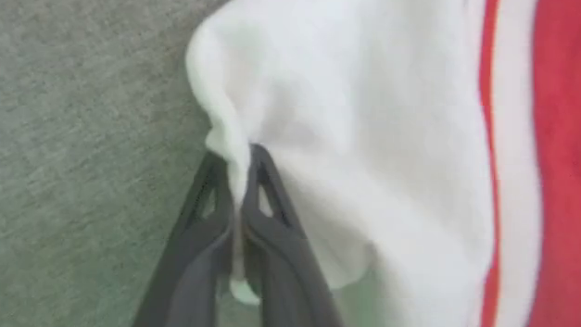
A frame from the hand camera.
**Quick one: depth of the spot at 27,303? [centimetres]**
9.3

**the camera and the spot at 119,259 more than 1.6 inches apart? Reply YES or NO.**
YES

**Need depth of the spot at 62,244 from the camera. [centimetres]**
9.4

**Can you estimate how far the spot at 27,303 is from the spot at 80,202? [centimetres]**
2.5

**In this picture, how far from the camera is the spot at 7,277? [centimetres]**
9.1

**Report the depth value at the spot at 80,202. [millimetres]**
93

